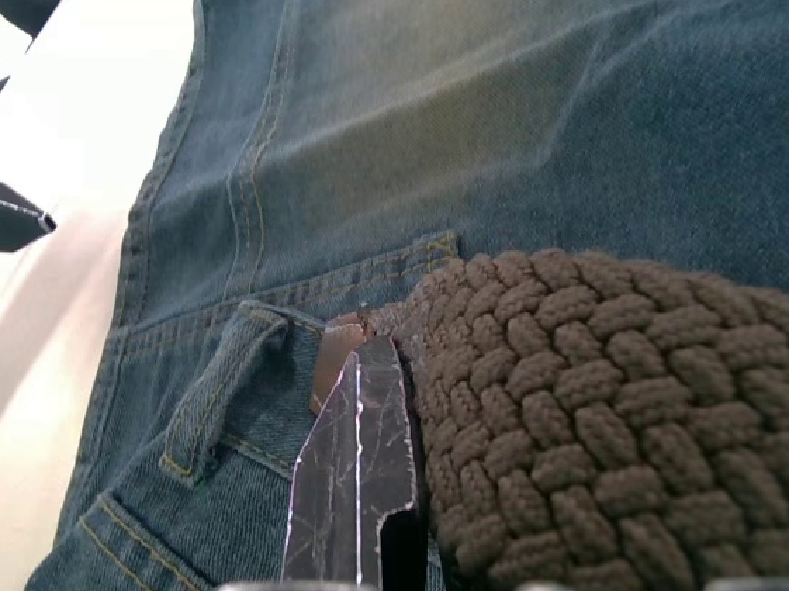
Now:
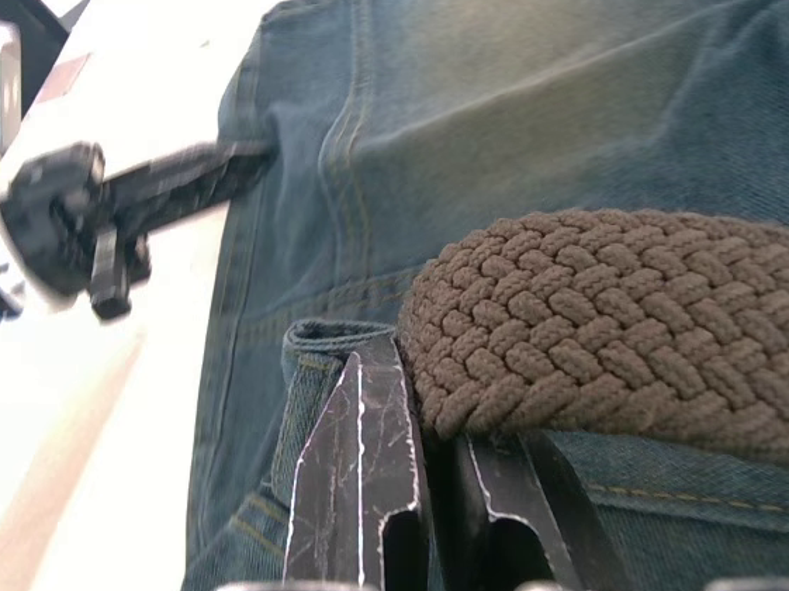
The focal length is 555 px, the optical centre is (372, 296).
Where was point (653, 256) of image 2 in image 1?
moved
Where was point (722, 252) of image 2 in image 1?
moved
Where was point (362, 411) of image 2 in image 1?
on the gripper
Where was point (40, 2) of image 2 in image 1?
out of view
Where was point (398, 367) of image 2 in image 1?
on the gripper
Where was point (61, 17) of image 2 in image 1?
out of view
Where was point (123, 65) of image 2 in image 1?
out of view
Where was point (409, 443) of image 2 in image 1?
on the gripper
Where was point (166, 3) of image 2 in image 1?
out of view
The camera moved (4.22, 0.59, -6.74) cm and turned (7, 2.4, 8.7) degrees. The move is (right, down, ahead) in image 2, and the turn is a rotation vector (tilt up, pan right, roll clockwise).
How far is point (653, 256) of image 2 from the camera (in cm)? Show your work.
Same point in image 1: it moved, so can't triangulate
Depth ≈ 6.7 cm
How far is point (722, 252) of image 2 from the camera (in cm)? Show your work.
Same point in image 1: it moved, so can't triangulate
Depth ≈ 6.5 cm
